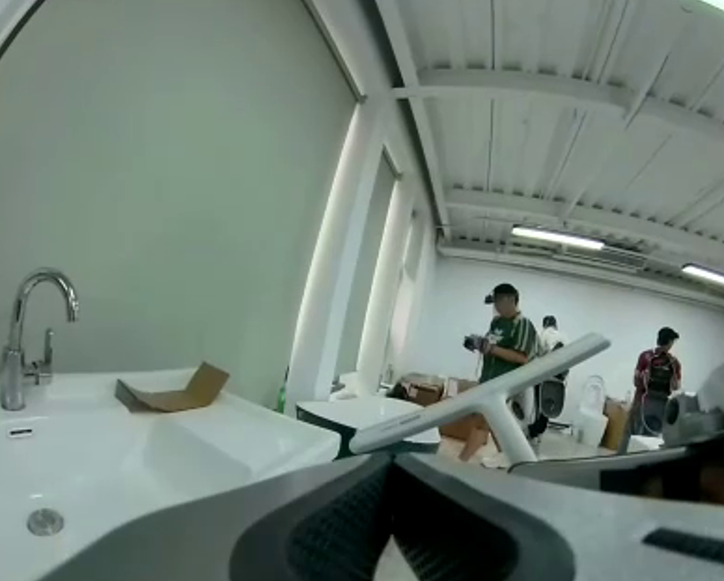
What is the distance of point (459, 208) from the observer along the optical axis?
10.046 feet

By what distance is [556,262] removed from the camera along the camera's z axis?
10.672 ft

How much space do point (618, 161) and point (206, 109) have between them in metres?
2.815

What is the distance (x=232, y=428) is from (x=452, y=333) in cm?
346.3

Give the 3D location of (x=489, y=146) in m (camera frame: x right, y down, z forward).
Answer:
(1.090, -1.296, 2.218)

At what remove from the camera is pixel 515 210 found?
108.00 inches

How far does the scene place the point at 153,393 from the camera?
2.046 ft

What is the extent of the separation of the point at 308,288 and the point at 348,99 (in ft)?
3.843

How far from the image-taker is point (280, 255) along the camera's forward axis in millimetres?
1359

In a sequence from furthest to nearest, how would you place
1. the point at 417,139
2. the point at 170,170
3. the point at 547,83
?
the point at 417,139, the point at 547,83, the point at 170,170

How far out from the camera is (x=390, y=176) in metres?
2.403

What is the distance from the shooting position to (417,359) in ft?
12.272

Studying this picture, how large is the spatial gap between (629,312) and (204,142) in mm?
4826

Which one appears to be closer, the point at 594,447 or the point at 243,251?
the point at 243,251

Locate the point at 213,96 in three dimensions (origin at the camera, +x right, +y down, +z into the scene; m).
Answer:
(-0.521, -0.677, 0.844)

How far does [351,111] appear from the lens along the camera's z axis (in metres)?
1.646

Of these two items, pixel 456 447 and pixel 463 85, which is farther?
pixel 456 447

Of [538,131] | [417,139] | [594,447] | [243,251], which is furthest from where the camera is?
[594,447]

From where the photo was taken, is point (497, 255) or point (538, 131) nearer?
point (538, 131)

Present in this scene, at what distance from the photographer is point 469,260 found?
3.746 meters

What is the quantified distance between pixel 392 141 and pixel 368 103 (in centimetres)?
43.5

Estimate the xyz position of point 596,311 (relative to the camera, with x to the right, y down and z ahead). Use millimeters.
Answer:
(3217, 215, 3116)

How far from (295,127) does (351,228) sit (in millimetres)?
605
